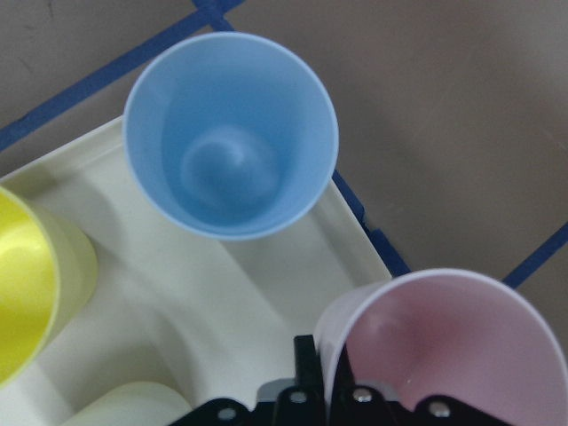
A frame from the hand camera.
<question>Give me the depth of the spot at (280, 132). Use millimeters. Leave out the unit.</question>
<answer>203</answer>
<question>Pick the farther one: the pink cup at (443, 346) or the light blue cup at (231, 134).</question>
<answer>light blue cup</answer>
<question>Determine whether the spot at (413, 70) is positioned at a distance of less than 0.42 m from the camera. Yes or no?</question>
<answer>Yes.</answer>
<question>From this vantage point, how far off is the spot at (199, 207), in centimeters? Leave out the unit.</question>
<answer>21.4</answer>
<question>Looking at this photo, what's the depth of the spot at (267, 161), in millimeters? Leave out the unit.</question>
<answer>229</answer>
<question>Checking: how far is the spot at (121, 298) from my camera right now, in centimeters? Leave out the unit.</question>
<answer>21.6</answer>
